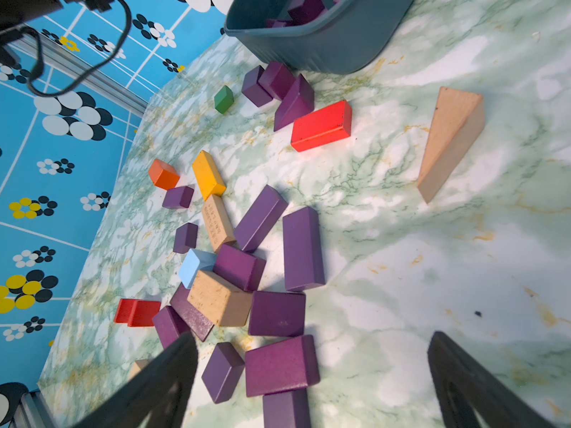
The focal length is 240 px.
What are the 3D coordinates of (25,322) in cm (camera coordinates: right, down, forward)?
(-54.9, 21.4, 56.8)

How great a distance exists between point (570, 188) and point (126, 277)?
51.1cm

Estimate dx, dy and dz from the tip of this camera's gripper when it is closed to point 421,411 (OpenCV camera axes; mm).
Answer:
(63, 49, 27)

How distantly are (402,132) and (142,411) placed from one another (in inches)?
8.00

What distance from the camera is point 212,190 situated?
30.6 centimetres

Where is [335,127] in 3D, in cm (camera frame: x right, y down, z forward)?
(4.6, -7.1, 20.5)

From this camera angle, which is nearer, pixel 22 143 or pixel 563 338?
pixel 563 338

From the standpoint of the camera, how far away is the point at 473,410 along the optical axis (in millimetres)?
69

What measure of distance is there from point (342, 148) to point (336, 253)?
8.9cm

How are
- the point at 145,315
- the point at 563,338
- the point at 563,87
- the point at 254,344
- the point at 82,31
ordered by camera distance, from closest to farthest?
1. the point at 563,338
2. the point at 563,87
3. the point at 254,344
4. the point at 145,315
5. the point at 82,31

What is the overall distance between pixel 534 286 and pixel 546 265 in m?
0.011

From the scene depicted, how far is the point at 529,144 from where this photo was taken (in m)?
0.126

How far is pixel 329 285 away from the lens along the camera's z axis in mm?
179

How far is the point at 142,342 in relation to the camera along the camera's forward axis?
318mm

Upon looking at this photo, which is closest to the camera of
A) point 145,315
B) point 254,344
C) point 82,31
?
point 254,344

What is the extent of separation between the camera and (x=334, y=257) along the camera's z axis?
183 mm

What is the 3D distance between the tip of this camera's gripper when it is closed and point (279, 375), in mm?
89

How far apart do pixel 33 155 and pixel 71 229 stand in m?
0.175

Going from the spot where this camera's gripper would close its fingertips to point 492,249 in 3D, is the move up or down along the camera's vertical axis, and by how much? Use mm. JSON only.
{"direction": "up", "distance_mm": 30}

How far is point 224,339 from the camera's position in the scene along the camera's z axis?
230 millimetres

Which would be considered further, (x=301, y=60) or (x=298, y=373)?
(x=301, y=60)

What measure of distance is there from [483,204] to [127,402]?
0.178 meters

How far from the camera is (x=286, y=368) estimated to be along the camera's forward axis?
0.164m

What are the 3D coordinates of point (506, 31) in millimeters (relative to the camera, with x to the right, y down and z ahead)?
(156, -120, 152)

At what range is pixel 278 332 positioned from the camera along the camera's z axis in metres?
0.179

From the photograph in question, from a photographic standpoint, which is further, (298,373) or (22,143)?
(22,143)

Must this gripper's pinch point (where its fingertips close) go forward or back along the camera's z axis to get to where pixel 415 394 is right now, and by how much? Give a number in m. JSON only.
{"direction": "forward", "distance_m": 0.030}
